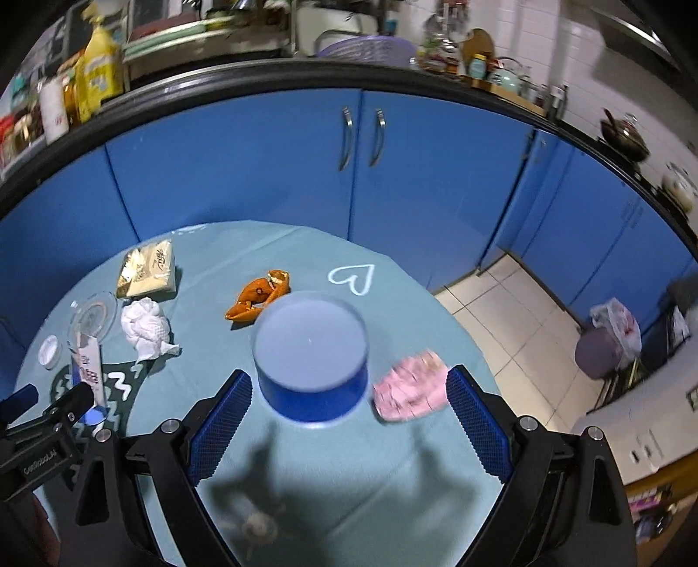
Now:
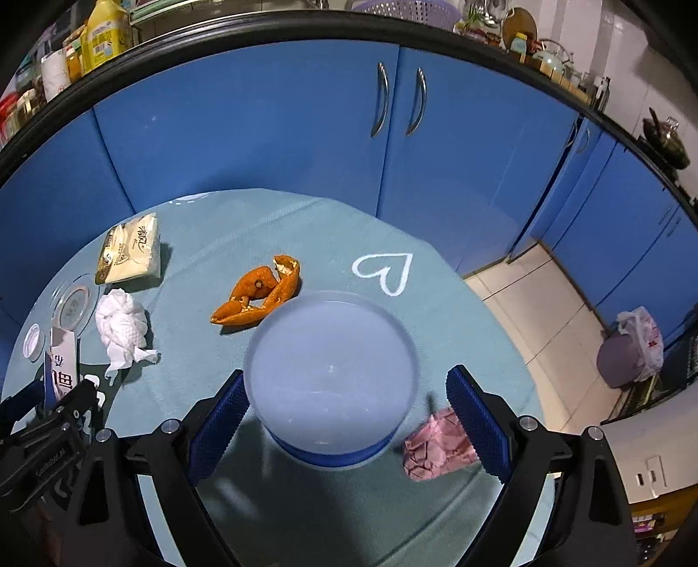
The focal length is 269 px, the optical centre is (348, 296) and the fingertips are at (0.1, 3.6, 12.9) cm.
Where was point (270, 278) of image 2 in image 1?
[267, 286]
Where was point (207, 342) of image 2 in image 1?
[221, 335]
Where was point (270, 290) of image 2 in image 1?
[267, 295]
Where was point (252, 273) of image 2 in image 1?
[254, 283]
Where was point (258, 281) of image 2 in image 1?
[258, 288]
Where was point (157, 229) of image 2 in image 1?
[172, 252]
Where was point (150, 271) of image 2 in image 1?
[169, 285]
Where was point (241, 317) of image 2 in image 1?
[247, 315]
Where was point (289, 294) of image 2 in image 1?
[281, 296]
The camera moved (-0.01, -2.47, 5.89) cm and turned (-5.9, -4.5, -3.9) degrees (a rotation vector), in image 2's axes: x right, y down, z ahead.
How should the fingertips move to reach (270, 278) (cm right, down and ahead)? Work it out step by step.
Match in image 1: (267, 286)
Lens distortion: small
With the camera's turn undone = (267, 286) rotated by (5.9, 4.5, 3.9) degrees = (291, 254)
Shift in y = 254 - 278 = -24 px
Pixels from centre = 254 - 296 = -42 px
Depth = (focal length * move down - pixels from centre * move ahead) / shift = (269 * (-2.47) - (-42) * 5.89) / (-24) = (-664.43 - (-247.38)) / (-24) = -417.05 / (-24) = 17.4 cm
Right of the camera ≈ -5.2 cm
Down from the camera ≈ -1.2 cm
From the fingertips = (right, down, depth) - fingertips = (-5.2, -1.2, 17.4) - (0.1, 3.6, 12.9) = (-5.3, -4.8, 4.5) cm
Between the fingers? no
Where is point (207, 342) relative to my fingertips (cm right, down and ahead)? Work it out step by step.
Match in image 1: (221, 335)
Lens distortion: noticeable, but triangulation still works here
With the camera's turn undone = (221, 335) rotated by (5.9, 4.5, 3.9) degrees = (246, 299)
Shift in y = 299 - 342 = -43 px
Pixels from centre = 299 - 296 = 3 px
Depth = (focal length * move down - pixels from centre * move ahead) / shift = (269 * (-2.47) - 3 * 5.89) / (-43) = (-664.43 - 17.67) / (-43) = -682.1 / (-43) = 15.9 cm
Right of the camera ≈ -9.4 cm
Down from the camera ≈ 3.0 cm
From the fingertips = (right, down, depth) - fingertips = (-9.4, 3.0, 15.9) - (0.1, 3.6, 12.9) = (-9.5, -0.6, 3.0) cm
Between the fingers? no
